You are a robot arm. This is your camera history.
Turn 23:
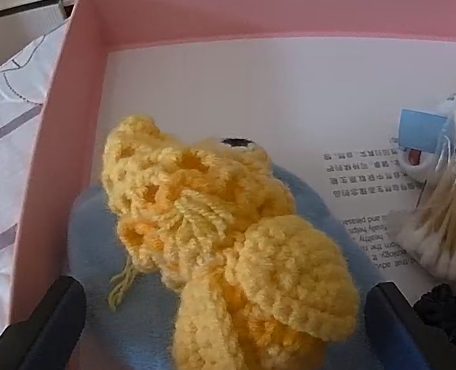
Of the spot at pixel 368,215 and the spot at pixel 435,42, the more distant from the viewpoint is the spot at pixel 435,42.
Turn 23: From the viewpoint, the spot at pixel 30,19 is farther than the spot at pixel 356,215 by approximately 25.9 inches.
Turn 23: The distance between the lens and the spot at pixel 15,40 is 34.8 inches.
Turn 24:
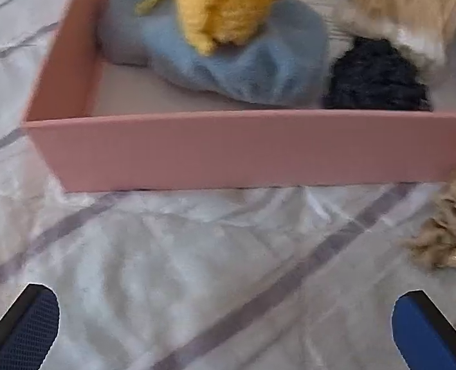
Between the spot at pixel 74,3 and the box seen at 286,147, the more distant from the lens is the spot at pixel 74,3.
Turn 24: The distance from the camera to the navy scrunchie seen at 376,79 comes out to 6.7 inches.
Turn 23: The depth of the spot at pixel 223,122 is 8.1 inches.
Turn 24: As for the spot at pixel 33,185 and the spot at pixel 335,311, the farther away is the spot at pixel 33,185.
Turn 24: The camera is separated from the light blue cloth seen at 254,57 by 6.7 inches.
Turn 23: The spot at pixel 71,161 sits 6.9 inches from the camera.
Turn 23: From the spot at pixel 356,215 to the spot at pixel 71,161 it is 5.2 inches.
